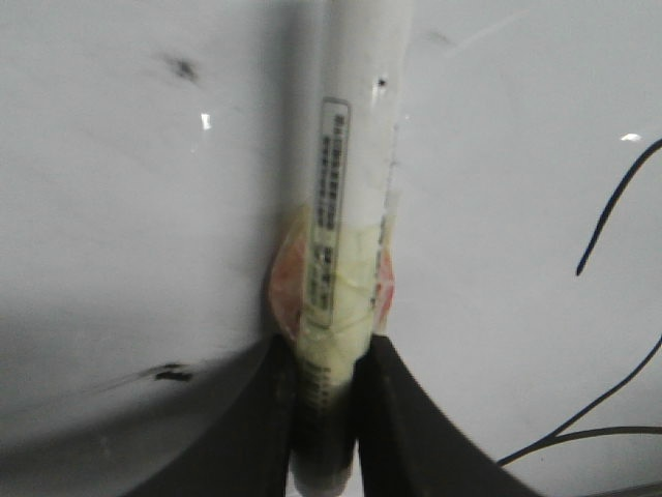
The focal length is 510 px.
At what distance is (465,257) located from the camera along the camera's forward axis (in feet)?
0.413

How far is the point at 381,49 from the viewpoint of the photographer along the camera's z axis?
0.263ft

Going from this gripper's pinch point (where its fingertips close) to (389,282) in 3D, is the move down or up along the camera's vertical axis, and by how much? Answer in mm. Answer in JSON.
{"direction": "up", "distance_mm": 21}

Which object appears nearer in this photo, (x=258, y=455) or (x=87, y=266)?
(x=258, y=455)

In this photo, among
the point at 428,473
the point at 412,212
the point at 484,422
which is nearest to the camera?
the point at 428,473

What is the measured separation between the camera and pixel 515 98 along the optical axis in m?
0.116

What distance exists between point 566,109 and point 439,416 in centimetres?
7.9

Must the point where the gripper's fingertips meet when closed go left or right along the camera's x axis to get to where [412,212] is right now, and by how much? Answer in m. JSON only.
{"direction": "right", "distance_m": 0.019}

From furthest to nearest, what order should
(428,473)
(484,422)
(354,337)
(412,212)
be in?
(484,422) → (412,212) → (354,337) → (428,473)

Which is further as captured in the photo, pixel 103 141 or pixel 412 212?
pixel 412 212

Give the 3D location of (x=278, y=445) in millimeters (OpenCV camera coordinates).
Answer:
(-7, 31, 73)

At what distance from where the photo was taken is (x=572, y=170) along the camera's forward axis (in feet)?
0.415

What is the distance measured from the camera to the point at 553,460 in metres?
0.159

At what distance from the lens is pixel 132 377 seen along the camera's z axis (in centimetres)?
11.1

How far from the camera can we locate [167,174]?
0.326 feet

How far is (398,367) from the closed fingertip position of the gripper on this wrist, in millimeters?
24

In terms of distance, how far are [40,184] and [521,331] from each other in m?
0.119

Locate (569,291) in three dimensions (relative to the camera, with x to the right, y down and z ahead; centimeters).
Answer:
(6.4, 1.7, 13.9)

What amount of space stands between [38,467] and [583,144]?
0.145 meters

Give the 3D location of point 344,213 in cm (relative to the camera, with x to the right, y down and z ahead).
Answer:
(0.2, -0.2, 8.7)

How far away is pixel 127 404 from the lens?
113mm

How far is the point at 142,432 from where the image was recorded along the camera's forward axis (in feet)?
0.379

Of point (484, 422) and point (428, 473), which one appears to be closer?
point (428, 473)

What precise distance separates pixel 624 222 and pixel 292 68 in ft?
0.320

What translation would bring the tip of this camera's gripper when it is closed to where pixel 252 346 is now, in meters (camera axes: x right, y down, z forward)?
(-0.018, -0.006, 0.000)

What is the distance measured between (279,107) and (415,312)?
60 millimetres

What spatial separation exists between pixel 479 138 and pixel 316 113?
1.54 inches
